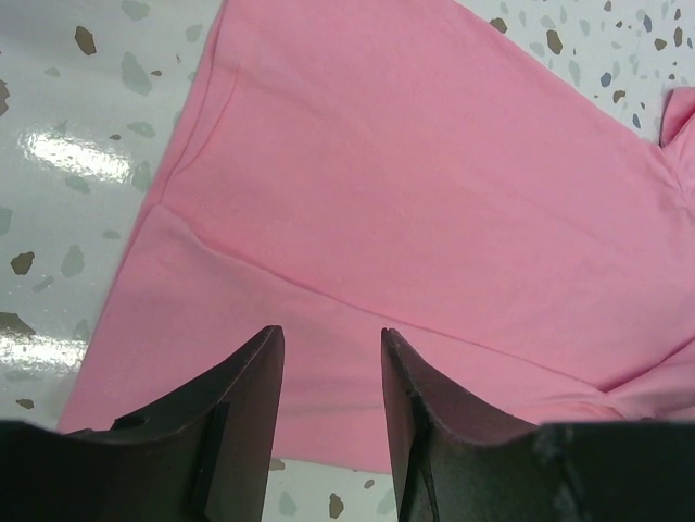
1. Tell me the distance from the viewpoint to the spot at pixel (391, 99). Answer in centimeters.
29.1 cm
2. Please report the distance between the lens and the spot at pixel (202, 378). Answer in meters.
0.093 m
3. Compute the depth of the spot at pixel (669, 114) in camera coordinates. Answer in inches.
16.6 in
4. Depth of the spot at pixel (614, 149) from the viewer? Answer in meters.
0.392 m
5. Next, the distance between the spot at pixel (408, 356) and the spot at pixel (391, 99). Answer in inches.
8.9 in
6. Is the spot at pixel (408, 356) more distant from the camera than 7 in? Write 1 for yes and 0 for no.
0
